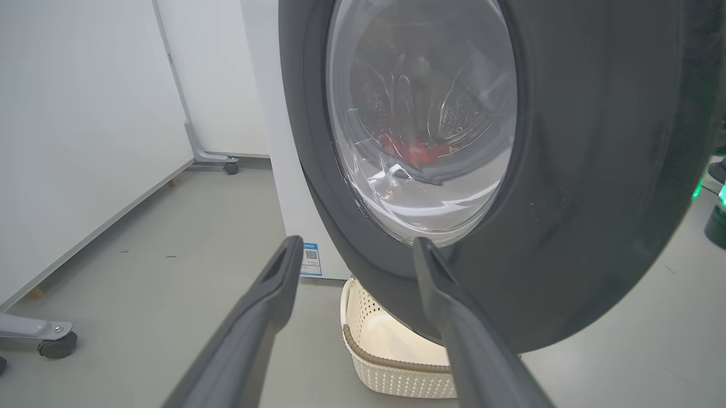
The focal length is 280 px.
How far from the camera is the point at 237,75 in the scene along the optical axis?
37.22 inches

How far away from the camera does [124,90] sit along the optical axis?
0.779 metres

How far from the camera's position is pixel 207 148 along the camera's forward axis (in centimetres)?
113.6

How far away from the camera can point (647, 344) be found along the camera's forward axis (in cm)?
52.8

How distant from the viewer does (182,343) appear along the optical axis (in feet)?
1.775

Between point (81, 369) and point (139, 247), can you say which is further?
point (139, 247)

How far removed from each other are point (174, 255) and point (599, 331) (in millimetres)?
1039

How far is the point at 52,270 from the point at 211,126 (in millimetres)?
662

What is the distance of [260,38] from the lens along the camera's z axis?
0.390 m

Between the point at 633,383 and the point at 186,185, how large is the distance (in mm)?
1383

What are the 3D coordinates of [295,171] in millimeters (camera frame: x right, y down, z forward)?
(-122, -53, 506)

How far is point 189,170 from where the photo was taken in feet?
3.898

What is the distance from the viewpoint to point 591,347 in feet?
1.723

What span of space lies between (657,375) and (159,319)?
992mm

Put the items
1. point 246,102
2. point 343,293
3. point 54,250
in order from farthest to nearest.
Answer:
point 246,102 > point 54,250 > point 343,293

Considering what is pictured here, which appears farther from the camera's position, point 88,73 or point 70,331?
point 88,73

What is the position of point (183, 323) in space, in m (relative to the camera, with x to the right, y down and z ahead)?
(-0.379, 0.260, 0.579)

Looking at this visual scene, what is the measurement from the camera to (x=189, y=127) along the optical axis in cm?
107.4

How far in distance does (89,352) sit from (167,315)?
14.5cm

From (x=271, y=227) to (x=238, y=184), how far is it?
34.1cm

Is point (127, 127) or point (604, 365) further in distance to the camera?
point (127, 127)

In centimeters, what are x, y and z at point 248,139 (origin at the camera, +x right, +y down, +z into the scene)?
(-44.8, -24.4, 109.1)

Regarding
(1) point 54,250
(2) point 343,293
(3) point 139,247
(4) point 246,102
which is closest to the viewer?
(2) point 343,293
